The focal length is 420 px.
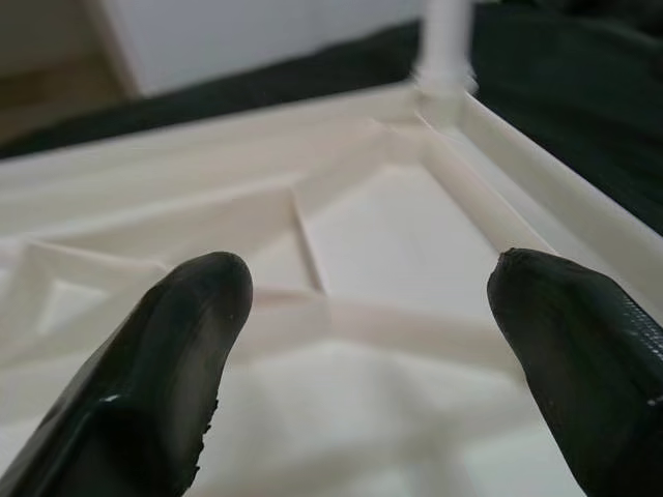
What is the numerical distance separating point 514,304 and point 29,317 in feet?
0.764

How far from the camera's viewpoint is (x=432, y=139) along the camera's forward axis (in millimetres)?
312

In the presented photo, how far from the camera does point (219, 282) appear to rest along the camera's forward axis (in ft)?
0.275

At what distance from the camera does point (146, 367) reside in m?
0.060

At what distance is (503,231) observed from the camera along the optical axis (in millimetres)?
220

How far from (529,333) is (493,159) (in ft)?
0.745

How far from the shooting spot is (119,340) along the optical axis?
2.46 inches

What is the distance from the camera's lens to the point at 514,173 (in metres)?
0.276

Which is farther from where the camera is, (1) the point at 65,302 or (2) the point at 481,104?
(2) the point at 481,104

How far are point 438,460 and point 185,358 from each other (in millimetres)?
105

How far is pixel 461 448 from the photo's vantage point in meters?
0.138

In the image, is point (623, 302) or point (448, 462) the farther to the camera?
point (448, 462)

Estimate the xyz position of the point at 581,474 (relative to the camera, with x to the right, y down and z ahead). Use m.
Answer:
(0.039, 0.037, 0.068)

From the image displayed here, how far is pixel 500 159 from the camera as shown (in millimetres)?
285

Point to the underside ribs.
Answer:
(311, 259)

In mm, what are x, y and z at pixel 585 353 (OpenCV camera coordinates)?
(39, 17, 67)
